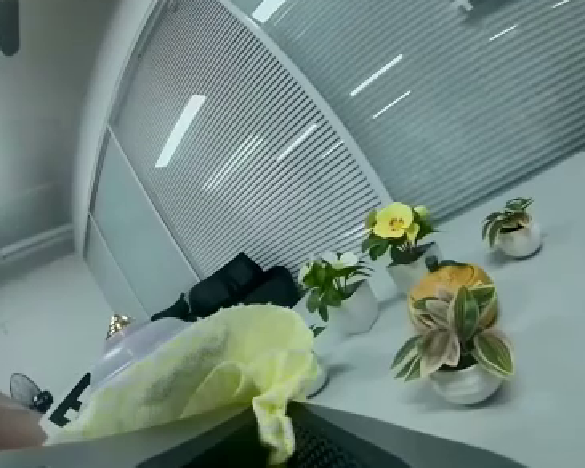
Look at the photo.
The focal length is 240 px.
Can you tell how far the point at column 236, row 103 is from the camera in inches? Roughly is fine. 37 inches
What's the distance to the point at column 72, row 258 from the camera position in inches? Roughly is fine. 102 inches
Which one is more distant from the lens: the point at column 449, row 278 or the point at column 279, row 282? the point at column 279, row 282
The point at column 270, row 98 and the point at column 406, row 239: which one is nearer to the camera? the point at column 406, row 239
